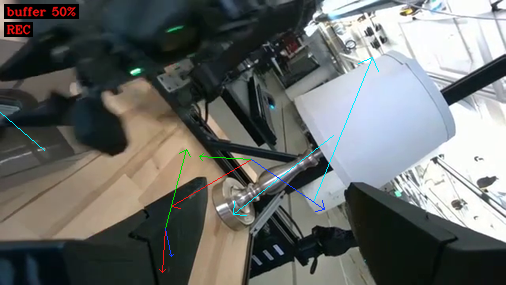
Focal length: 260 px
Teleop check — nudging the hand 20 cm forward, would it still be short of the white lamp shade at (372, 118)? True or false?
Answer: True.
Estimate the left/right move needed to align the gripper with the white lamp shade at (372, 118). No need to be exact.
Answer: Right 19 cm.
